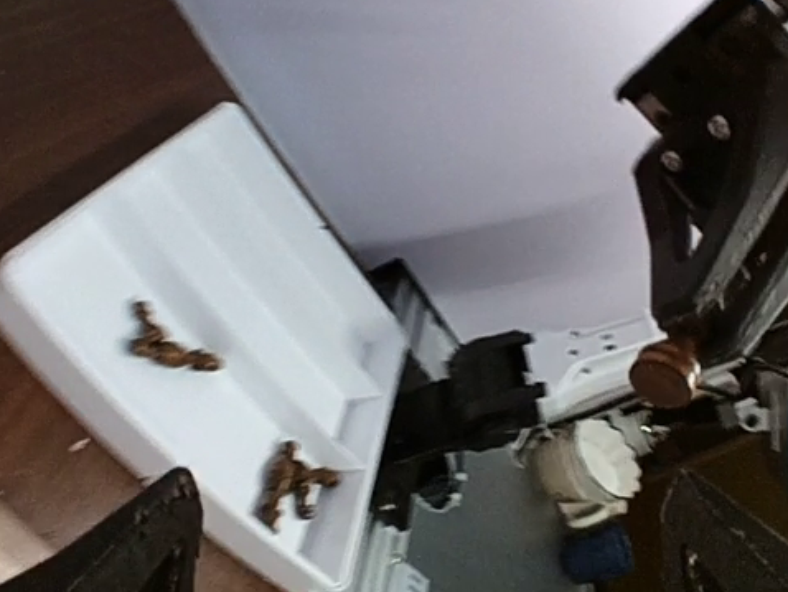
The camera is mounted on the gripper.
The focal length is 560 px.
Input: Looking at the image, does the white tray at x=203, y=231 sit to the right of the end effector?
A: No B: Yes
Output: A: No
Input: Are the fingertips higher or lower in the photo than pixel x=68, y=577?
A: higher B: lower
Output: A: higher
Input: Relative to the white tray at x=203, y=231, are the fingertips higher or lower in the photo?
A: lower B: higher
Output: A: lower
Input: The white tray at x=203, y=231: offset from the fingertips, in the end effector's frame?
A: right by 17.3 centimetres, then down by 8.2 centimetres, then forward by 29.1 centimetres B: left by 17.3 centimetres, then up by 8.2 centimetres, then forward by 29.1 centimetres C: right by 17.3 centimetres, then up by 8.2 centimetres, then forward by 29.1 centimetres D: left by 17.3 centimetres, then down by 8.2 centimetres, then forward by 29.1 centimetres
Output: D: left by 17.3 centimetres, then down by 8.2 centimetres, then forward by 29.1 centimetres
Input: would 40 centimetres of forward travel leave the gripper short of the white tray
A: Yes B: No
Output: B: No
